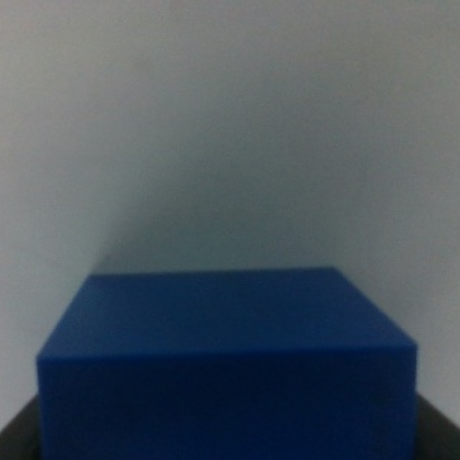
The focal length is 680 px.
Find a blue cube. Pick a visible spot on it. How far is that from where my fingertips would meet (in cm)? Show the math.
Where the fingertips would meet: pixel (227, 437), depth ≈ 11.9 cm
Blue cube: pixel (226, 378), depth ≈ 9.7 cm
Forward = object depth − fingertip depth = 9.7 − 11.9 = -2.2 cm
Right of the fingertips ≈ -0.1 cm
Down from the fingertips ≈ -1.4 cm
Straight-line distance = √(forward² + right² + down²) = √((-2.2)² + (-0.1)² + (-1.4)²) = 2.6 cm
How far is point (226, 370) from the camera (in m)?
0.10
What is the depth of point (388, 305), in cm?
15.0
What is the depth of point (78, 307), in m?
0.12
